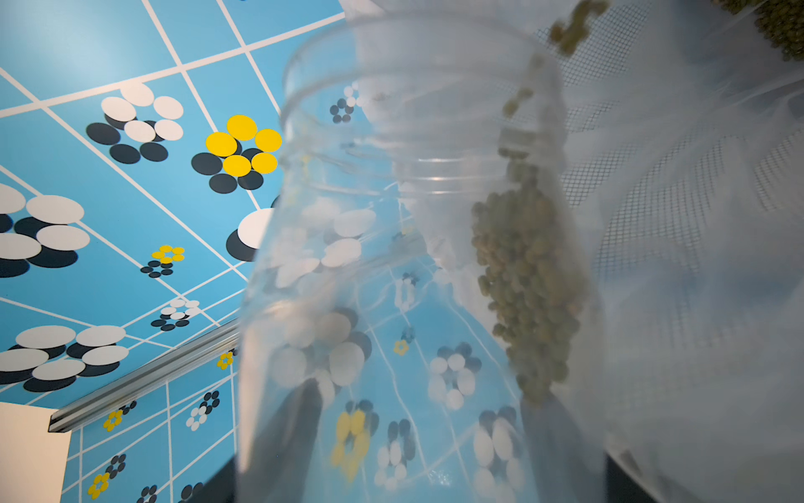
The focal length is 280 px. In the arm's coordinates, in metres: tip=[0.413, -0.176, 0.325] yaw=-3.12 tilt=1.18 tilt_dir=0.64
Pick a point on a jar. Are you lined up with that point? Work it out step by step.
Jar: at (386, 411)
Where the gripper would land if lowered vertically: (415, 395)
Offset right in the image ≈ -0.001 m
Offset up in the image ≈ -0.012 m
Image right, in the arm's axes = (cos(yaw), sin(yaw)) = (cos(-3.12), sin(-3.12)) = (-1.000, -0.022)
Image up, in the arm's axes = (-sin(yaw), cos(yaw)) = (0.022, -1.000)
Move = offset right × image right + offset up × image up = -0.001 × (-1.000, -0.022) + (-0.012) × (0.022, -1.000) = (0.001, 0.012) m
Goal = tip + move = (0.413, -0.176) + (0.001, 0.012) = (0.414, -0.164) m
Length of the move = √(0.001² + 0.012²) = 0.012 m
Lined up (within 0.02 m)? 0.012 < 0.02, so yes
